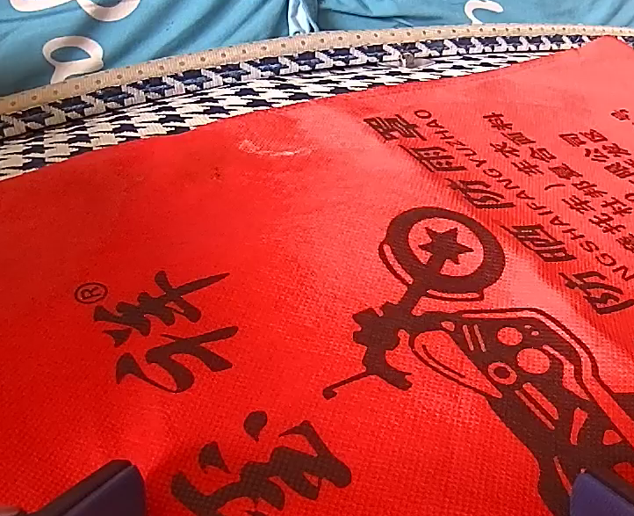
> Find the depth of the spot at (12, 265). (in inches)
8.5 inches.
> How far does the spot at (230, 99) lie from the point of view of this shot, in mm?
358 millimetres.
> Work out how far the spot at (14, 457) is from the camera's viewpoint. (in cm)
15.0 centimetres.
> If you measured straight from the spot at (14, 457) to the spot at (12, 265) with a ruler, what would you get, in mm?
87 millimetres.
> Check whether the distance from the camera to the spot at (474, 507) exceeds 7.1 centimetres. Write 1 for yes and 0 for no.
1
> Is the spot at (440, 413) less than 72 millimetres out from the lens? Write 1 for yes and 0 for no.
0
